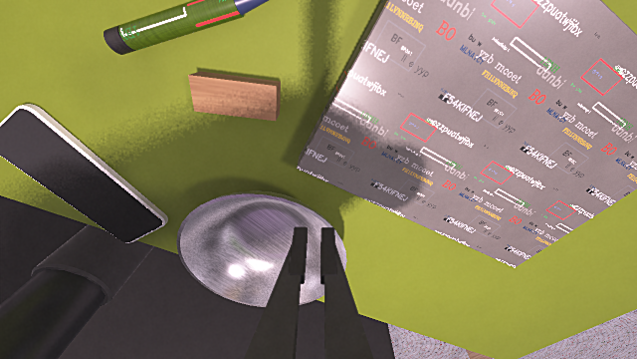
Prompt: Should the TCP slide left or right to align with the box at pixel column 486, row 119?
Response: Right.

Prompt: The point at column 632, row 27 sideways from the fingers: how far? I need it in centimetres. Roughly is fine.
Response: 21cm right.

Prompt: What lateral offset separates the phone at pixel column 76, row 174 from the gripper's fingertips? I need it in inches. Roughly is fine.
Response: 9in left.

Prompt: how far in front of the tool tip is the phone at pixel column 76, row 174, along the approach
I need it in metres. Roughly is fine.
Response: 0.07m.

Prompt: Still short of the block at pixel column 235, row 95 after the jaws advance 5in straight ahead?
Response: No.

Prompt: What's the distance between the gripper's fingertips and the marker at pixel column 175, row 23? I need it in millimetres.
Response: 155mm.

